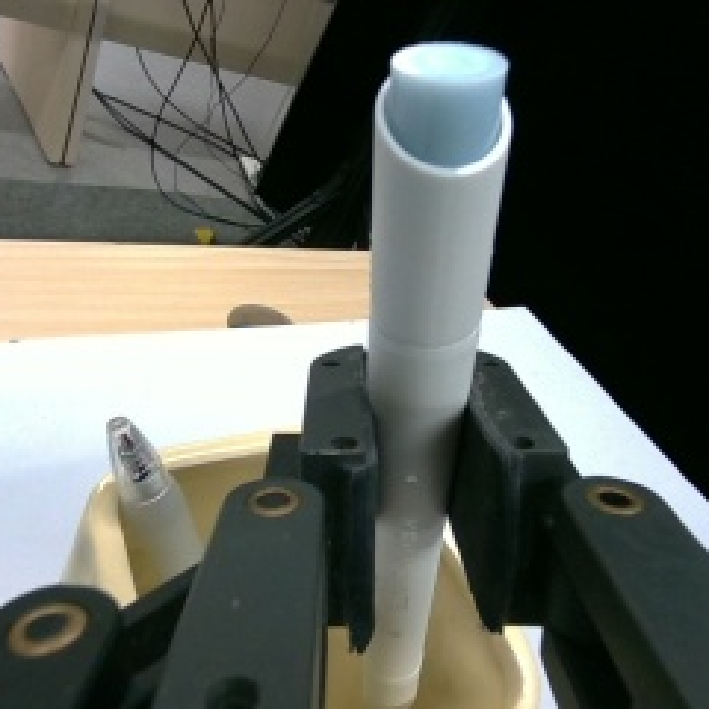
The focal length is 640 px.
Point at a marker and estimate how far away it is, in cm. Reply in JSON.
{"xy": [441, 110], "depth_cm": 6.3}
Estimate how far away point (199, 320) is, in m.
0.383
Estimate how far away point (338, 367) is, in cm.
10.8
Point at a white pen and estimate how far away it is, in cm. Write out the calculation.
Pixel: (158, 524)
Opposite edges: (122, 507), (175, 480)
Span in pixels = sqrt((175 - 122)^2 + (507 - 480)^2) = 59 px
Physical span: about 1.1 cm
Depth = focal length * physical span / span in pixels = 640 * 1.1 / 59 = 11.9 cm
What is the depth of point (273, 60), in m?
1.747
